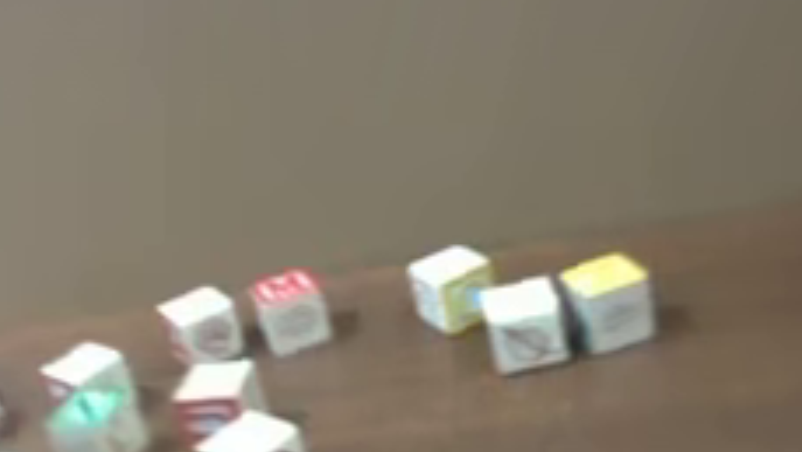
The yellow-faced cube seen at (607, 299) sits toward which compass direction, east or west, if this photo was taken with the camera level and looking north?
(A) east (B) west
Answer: A
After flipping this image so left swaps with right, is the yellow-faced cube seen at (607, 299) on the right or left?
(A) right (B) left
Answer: B
